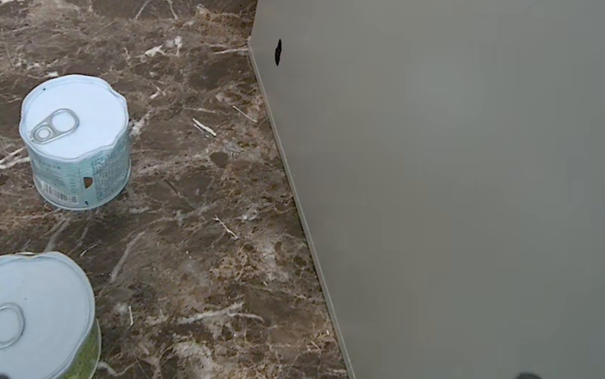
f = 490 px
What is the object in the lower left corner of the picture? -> It is a can with a pull-tab lid.
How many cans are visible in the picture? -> Two cans are visible.
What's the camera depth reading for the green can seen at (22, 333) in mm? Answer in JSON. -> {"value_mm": 260}
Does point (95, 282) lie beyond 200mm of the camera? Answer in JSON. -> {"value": true}
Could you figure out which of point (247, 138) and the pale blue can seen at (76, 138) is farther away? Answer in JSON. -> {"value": "point (247, 138)"}
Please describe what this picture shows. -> The picture shows metal cans with pull tabs on a brown marbled surface, beside a large, plain grey panel.
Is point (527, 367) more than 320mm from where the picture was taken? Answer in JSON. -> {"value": false}
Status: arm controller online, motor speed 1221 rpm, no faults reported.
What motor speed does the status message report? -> 1221 rpm
